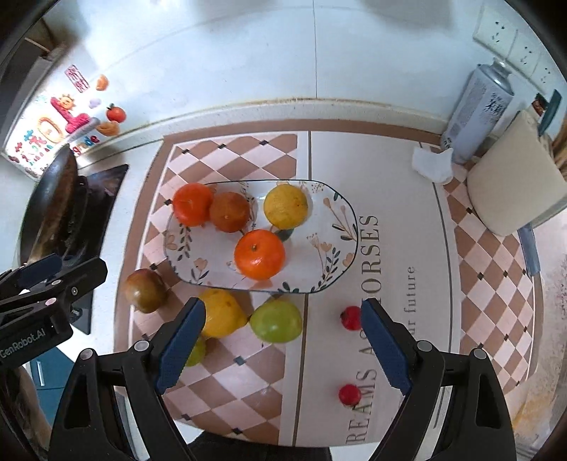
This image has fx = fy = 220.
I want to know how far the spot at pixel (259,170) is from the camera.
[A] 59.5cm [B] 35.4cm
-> [B] 35.4cm
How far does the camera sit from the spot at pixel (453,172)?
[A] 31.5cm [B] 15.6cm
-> [A] 31.5cm
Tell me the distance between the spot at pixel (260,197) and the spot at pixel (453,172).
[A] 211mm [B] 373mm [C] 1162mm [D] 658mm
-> [B] 373mm
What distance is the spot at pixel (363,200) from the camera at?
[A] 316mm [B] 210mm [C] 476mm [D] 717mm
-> [A] 316mm
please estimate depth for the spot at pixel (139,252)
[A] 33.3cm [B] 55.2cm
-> [A] 33.3cm
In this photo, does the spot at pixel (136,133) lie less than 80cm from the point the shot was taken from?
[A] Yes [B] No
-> [A] Yes
